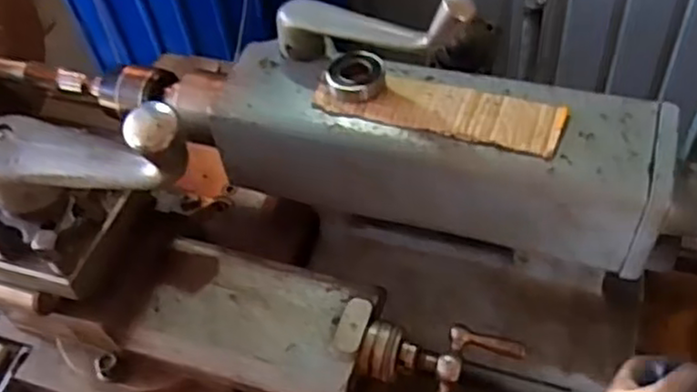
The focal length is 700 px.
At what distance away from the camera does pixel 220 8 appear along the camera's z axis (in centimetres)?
158.3

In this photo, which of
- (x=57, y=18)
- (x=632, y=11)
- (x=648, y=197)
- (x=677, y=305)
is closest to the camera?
(x=648, y=197)

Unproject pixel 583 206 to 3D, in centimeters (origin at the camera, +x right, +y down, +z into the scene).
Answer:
(18.4, 0.8, 54.6)

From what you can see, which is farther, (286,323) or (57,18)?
(57,18)

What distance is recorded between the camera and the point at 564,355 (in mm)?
629

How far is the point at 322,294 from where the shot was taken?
614mm

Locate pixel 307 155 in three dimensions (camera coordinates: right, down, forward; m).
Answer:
(-0.036, -0.036, 0.620)

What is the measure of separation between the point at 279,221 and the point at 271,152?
12.8cm

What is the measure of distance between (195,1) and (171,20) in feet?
0.391

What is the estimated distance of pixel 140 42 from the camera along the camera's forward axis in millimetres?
1817

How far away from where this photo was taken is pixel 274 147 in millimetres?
628

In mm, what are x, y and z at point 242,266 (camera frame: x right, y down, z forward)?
(-97, 65, 642)

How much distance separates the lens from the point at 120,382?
0.617 m

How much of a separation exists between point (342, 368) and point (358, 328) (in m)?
0.037

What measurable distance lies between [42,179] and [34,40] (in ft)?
1.467

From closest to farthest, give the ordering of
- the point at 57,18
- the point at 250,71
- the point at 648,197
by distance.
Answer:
the point at 648,197, the point at 250,71, the point at 57,18

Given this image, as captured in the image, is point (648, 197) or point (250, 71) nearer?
point (648, 197)

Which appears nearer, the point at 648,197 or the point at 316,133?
the point at 648,197

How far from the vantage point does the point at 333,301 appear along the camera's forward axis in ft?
1.988

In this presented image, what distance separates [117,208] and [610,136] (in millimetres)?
406

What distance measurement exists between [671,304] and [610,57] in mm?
880

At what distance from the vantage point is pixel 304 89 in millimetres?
625

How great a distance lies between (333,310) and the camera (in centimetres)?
59.9
